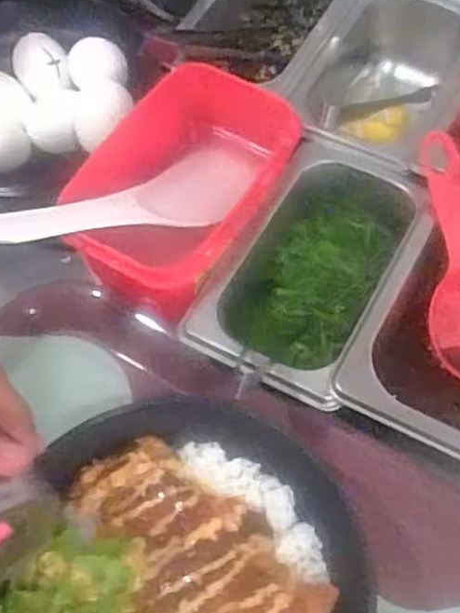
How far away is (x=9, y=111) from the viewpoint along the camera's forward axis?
531 millimetres

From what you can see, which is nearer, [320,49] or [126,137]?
[126,137]

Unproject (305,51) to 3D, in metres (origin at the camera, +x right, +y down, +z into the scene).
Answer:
(0.055, -0.181, 0.522)

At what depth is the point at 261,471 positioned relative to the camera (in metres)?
0.37

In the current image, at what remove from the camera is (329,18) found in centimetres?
53.9

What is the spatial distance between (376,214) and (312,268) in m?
0.06

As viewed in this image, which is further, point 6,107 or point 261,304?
point 6,107

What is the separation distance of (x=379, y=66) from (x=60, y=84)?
0.25m

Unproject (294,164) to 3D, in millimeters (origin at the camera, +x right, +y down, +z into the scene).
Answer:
(43, -92, 472)

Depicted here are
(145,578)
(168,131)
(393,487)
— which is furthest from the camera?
(168,131)

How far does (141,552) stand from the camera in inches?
13.49

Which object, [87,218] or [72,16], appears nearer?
[87,218]

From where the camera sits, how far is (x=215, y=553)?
33.9 centimetres

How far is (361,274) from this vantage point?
0.47 meters

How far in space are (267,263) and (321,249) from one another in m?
0.04

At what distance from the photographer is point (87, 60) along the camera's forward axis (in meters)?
0.54

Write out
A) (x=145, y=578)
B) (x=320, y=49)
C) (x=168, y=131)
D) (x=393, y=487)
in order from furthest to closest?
(x=320, y=49) → (x=168, y=131) → (x=393, y=487) → (x=145, y=578)

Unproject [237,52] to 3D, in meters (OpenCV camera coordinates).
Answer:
(0.007, -0.200, 0.582)

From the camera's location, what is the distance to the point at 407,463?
42.5cm

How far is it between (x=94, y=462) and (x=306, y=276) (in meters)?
0.18

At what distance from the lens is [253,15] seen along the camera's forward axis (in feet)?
1.99

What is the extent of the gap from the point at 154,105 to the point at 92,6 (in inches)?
5.34

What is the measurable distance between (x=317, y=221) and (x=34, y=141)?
21.4 cm
